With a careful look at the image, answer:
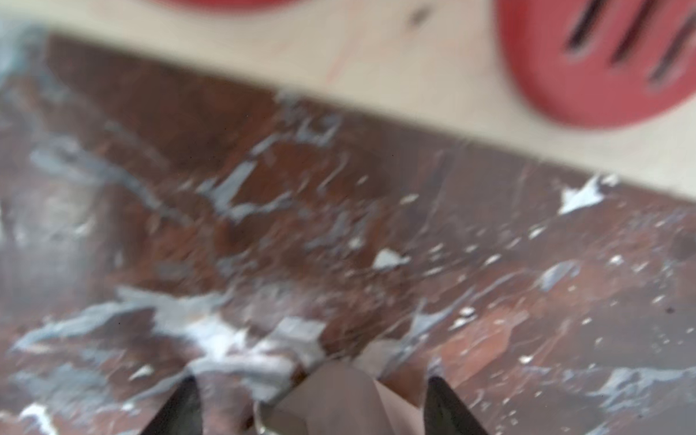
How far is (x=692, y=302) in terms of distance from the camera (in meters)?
0.144

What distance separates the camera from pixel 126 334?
0.081m

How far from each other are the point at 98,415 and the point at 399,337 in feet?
0.248

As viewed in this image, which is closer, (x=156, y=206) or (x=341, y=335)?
(x=156, y=206)

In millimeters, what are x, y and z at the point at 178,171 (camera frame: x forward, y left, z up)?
(66, 30, 8)

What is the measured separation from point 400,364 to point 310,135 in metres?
0.071

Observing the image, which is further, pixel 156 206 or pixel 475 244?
pixel 475 244

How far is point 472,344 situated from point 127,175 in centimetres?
10.0

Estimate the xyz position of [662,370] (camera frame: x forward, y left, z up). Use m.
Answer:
(0.164, -0.115, -0.052)

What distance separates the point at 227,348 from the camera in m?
0.091

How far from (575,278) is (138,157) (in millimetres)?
115

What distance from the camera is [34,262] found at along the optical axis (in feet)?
0.216

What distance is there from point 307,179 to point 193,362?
5.0cm

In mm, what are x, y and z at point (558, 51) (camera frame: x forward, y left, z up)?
(42, -22, 16)

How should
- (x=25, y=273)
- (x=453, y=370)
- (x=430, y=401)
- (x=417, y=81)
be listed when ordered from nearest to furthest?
(x=417, y=81)
(x=25, y=273)
(x=430, y=401)
(x=453, y=370)

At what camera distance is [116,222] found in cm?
6.7

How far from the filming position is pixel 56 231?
6.4 centimetres

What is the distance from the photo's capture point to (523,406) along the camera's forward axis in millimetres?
147

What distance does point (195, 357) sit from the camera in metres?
0.090

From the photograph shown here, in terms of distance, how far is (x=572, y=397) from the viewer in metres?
0.154

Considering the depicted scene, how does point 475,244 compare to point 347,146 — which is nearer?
point 347,146

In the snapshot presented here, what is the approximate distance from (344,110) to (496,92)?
32 millimetres

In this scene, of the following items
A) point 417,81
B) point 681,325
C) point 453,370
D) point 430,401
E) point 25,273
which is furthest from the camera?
point 681,325
